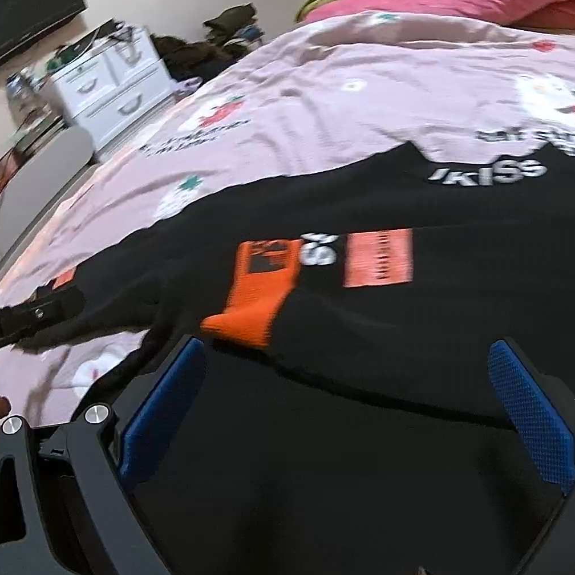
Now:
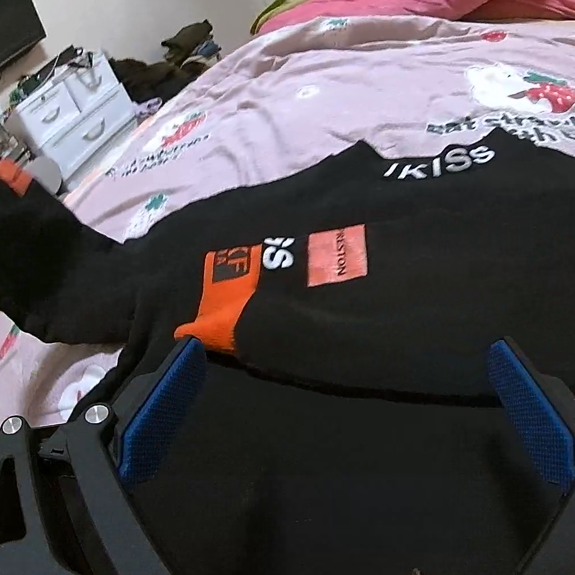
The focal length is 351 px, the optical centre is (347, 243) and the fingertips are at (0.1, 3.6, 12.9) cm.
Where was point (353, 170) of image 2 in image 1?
[398, 170]
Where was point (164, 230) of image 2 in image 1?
[197, 213]
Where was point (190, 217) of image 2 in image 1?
[226, 203]
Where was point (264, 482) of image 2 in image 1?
[272, 482]
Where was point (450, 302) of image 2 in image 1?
[490, 318]
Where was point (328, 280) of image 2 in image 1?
[367, 283]
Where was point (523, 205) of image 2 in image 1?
[570, 225]
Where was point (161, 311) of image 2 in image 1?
[189, 298]
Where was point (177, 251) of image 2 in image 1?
[209, 237]
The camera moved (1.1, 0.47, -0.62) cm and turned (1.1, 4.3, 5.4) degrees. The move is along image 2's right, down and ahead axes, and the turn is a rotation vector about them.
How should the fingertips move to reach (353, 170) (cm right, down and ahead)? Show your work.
Match in image 1: (398, 170)
Lens distortion: too large to triangulate
Depth by eye ≈ 29.8 cm
Right of the camera = (x - centre x) * depth / focal length = (353 - 347) * 29.8 / 351 = 0.5 cm
Down from the camera = (y - centre y) * depth / focal length = (170 - 243) * 29.8 / 351 = -6.2 cm
From the fingertips = (right, down, depth) - fingertips = (0.5, -6.2, 29.8) - (0.1, 3.6, 12.9) = (0.4, -9.8, 16.9) cm
Between the fingers? no
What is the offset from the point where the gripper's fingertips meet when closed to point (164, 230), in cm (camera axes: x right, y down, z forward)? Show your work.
Match in image 1: (197, 213)
Lens distortion: too large to triangulate
Depth by eye ≈ 31.1 cm
Right of the camera ≈ -18.0 cm
Down from the camera ≈ -1.2 cm
From the fingertips = (right, down, depth) - fingertips = (-18.0, -1.2, 31.1) - (0.1, 3.6, 12.9) = (-18.1, -4.8, 18.2) cm
Between the fingers? no
